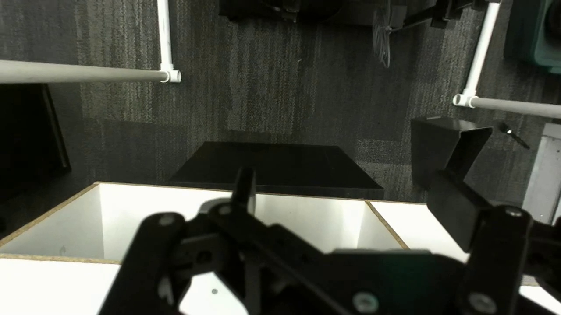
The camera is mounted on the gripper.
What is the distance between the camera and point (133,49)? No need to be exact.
Around 1.11 m.

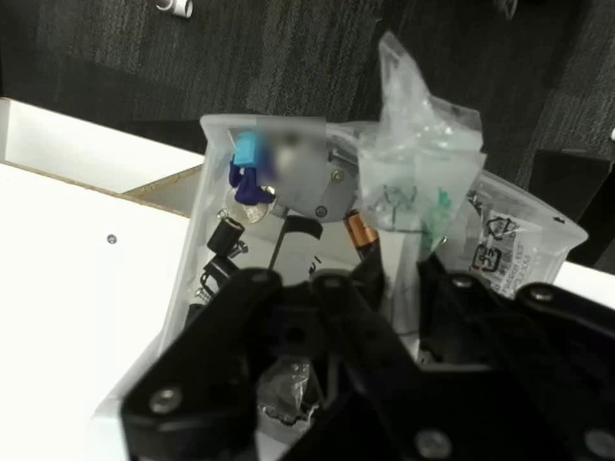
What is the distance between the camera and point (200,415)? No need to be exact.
Around 0.08 m.

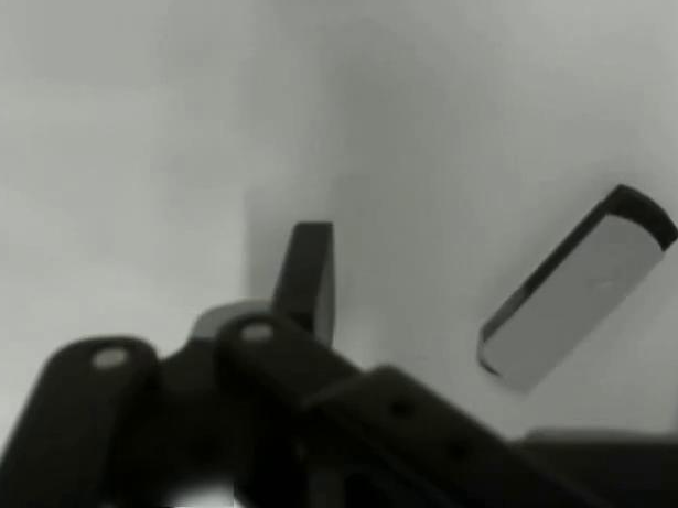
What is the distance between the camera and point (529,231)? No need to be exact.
Around 0.19 m.

